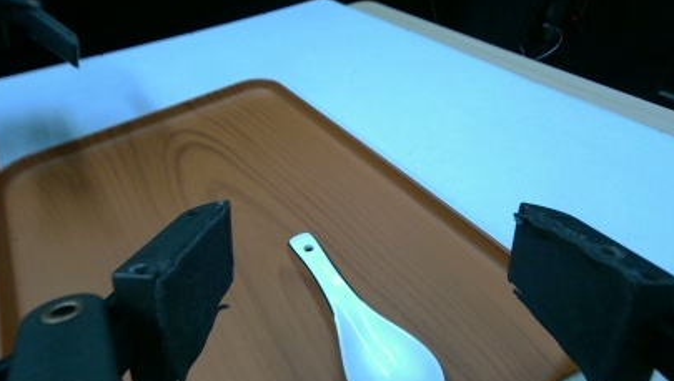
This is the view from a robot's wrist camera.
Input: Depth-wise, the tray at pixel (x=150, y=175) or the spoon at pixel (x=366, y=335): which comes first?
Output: spoon
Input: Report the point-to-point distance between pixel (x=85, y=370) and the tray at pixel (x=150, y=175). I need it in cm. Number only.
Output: 29.1
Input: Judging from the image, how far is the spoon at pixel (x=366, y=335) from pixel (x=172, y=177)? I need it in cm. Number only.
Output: 21.1
